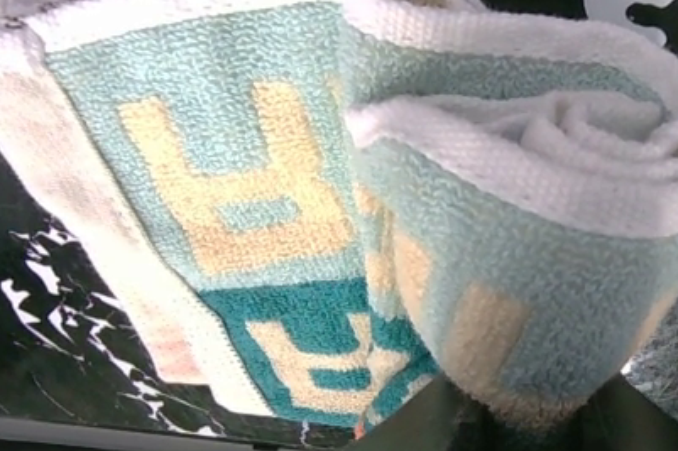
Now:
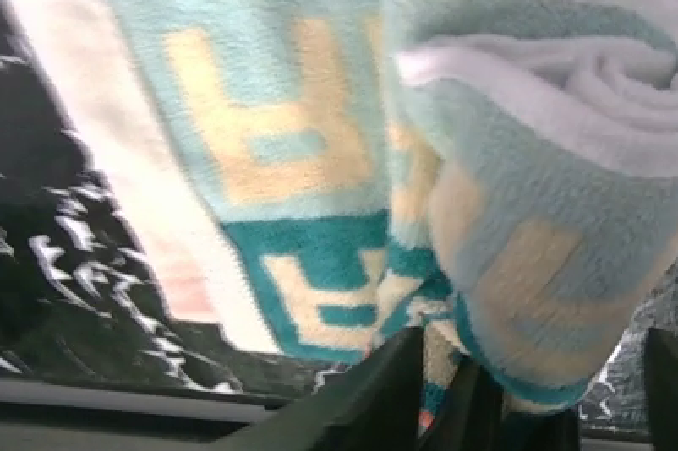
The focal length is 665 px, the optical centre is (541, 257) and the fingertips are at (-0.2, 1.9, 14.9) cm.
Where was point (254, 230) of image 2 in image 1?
[234, 298]
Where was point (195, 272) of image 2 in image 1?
[179, 337]
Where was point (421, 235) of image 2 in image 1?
[398, 305]
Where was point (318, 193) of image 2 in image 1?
[298, 260]
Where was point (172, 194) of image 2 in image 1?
[145, 265]
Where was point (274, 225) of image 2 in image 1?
[254, 292]
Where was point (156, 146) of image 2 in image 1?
[122, 219]
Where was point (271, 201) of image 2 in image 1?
[249, 269]
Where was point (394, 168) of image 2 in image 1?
[365, 233]
